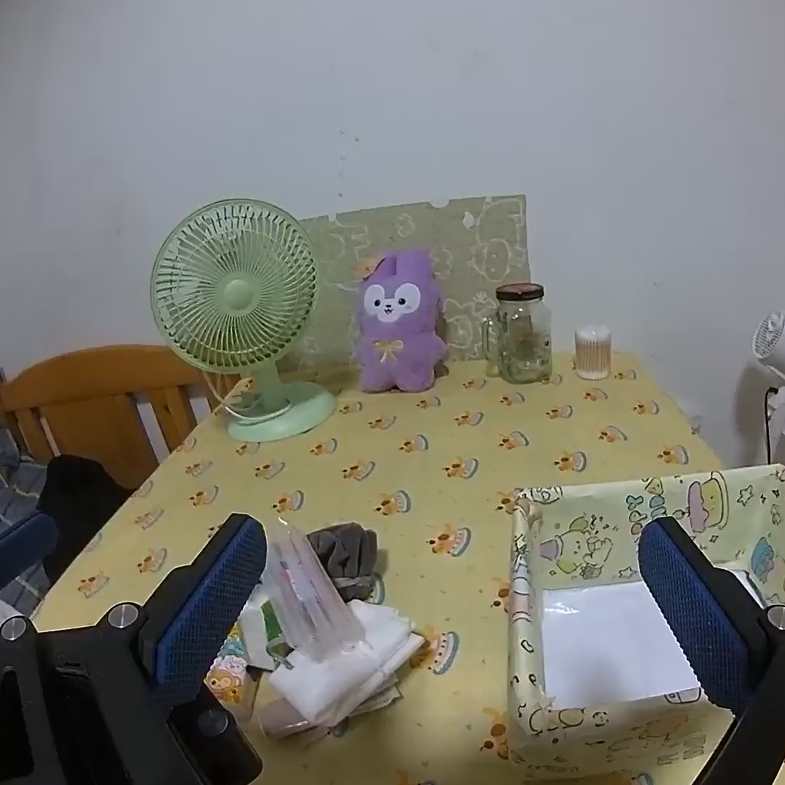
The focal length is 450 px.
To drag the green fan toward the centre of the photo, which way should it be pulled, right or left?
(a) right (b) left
a

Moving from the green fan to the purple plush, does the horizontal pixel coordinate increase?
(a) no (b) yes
b

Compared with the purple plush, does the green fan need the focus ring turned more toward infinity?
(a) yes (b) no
b

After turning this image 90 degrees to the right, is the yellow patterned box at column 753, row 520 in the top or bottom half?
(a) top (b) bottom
b

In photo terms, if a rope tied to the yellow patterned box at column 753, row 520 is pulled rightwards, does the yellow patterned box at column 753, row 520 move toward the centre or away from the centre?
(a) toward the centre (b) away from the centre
b

